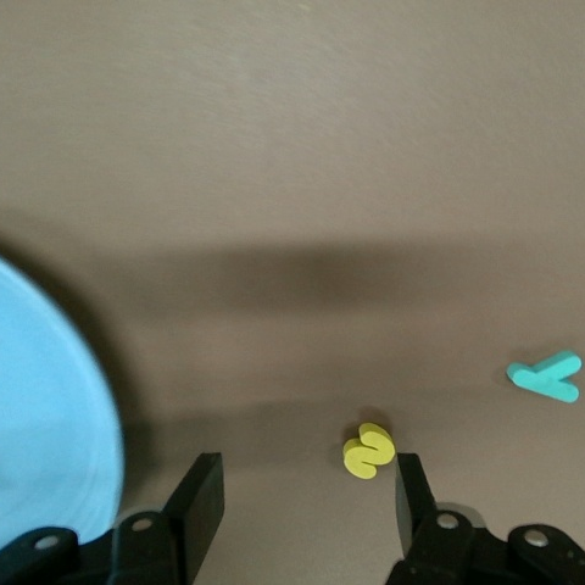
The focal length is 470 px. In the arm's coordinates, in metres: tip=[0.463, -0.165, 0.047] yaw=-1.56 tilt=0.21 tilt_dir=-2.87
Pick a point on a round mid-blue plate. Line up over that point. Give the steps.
Round mid-blue plate: pixel (29, 405)
Spot straight below the gripper: (308, 398)
Offset right in the image ≈ -0.121 m
Offset up in the image ≈ 0.005 m
Image right, in the arm's axes = (cos(yaw), sin(yaw)) = (cos(-1.56), sin(-1.56)) = (0.011, -1.000)
Image up, in the arm's axes = (-sin(yaw), cos(yaw)) = (1.000, 0.011)
Move = offset right × image right + offset up × image up = -0.121 × (0.011, -1.000) + 0.005 × (1.000, 0.011) = (0.004, 0.121) m
Target = tip + move = (0.463, -0.165) + (0.004, 0.121) = (0.467, -0.044) m
Length of the move = √(0.004² + 0.121²) = 0.121 m
Lined up to begin with (within 0.02 m)? 0.121 ≥ 0.02, so no
